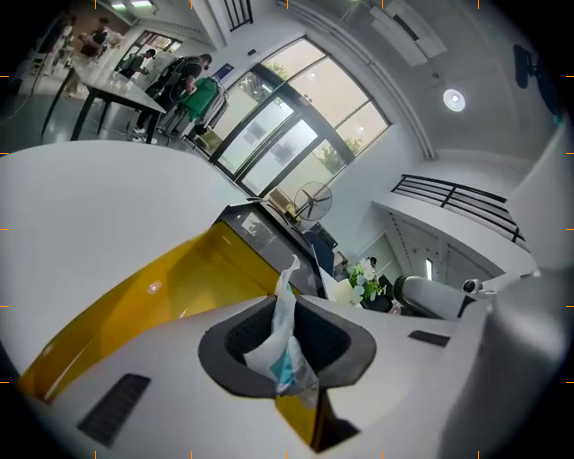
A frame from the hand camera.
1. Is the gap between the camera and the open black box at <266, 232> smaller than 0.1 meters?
nope
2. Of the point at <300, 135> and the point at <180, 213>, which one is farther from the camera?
The point at <300, 135>, by depth.
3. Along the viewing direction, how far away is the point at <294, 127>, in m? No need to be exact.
The depth is 2.8 meters.
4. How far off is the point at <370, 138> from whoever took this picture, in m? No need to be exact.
Roughly 2.8 meters from the viewpoint.
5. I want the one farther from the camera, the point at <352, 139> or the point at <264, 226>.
The point at <352, 139> is deeper.
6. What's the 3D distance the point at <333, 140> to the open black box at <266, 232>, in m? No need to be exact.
Just about 3.7 meters.
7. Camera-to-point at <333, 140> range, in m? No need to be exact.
Roughly 2.9 meters from the viewpoint.
